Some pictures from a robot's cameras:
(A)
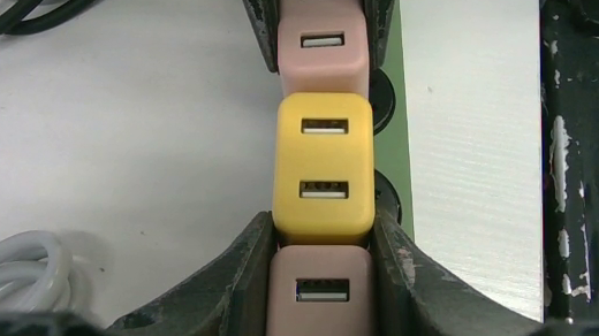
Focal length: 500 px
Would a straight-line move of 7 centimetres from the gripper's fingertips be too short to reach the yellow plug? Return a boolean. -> False
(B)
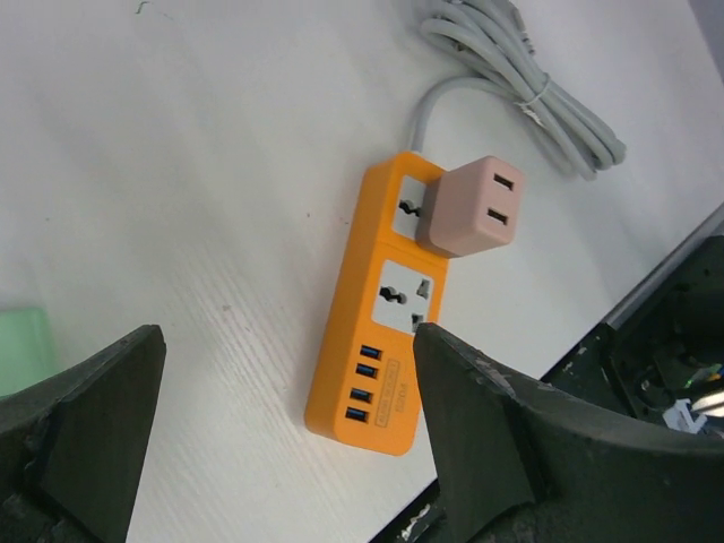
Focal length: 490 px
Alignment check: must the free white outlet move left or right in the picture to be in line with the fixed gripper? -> Left
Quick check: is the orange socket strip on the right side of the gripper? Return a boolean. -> True
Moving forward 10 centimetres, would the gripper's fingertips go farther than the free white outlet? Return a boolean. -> True
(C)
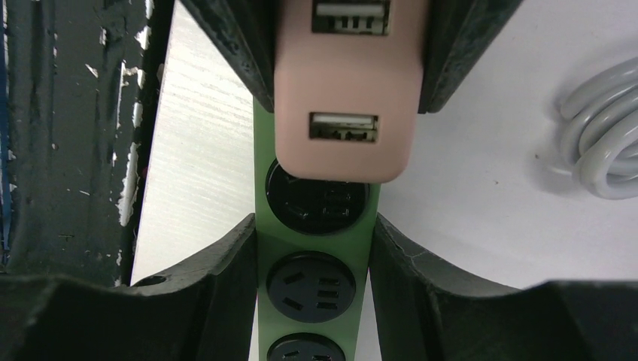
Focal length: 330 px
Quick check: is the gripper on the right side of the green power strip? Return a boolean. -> True
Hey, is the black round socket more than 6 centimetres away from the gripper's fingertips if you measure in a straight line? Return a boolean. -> False
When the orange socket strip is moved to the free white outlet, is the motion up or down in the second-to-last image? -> Up
